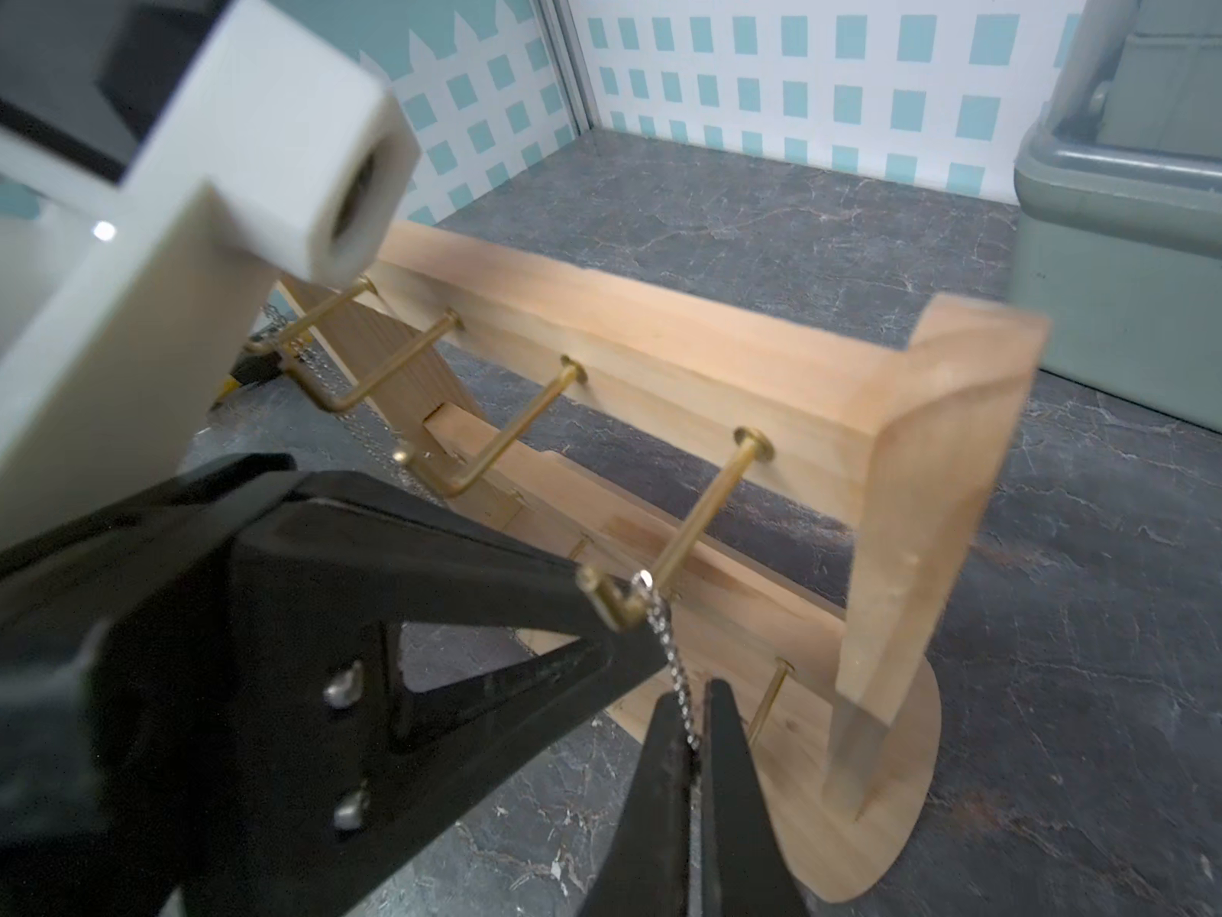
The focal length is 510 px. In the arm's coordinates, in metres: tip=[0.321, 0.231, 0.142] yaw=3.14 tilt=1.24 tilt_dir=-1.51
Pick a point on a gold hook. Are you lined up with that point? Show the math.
Gold hook: at (706, 509)
Spot straight below the gripper: (757, 857)
Gap right in the picture ≈ 0.011 m, after correcting for the viewing angle (in raw pixels, the point is left of the landing spot)
Gap up in the picture ≈ 0.014 m
Picture right, in the arm's axes = (cos(yaw), sin(yaw)) = (cos(3.14), sin(3.14)) = (-1.000, 0.002)
Picture up, in the arm's axes = (-sin(yaw), cos(yaw)) = (-0.002, -1.000)
Move = gap right × picture right + gap up × picture up = 0.011 × (-1.000, 0.002) + 0.014 × (-0.002, -1.000) = (-0.011, -0.014) m
Target = tip + move = (0.321, 0.231) + (-0.011, -0.014) = (0.310, 0.217) m
Length of the move = √((-0.011)² + (-0.014)²) = 0.018 m
Lined up (within 0.02 m)? 0.018 < 0.02, so yes
